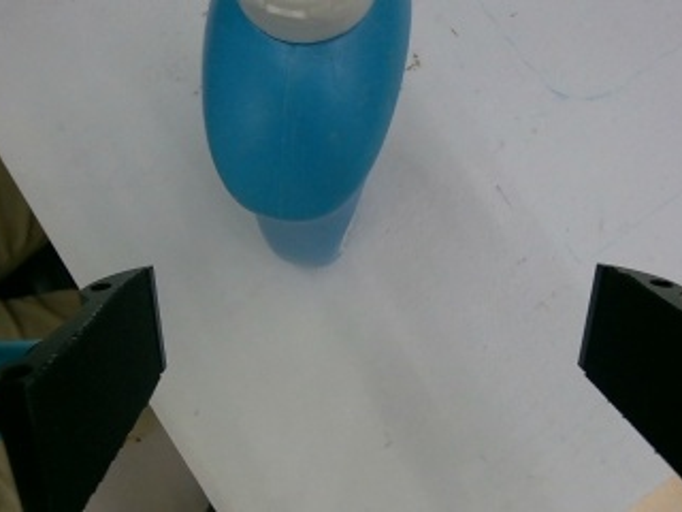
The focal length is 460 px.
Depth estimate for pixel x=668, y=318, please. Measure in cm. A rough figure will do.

8 cm.

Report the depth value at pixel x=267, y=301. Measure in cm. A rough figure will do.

27 cm.

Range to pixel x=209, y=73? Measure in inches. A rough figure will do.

4 in.

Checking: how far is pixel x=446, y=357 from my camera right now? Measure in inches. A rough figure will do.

10 in.

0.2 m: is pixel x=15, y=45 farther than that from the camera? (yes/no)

Yes.

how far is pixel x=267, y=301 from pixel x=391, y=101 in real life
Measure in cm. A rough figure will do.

17 cm.

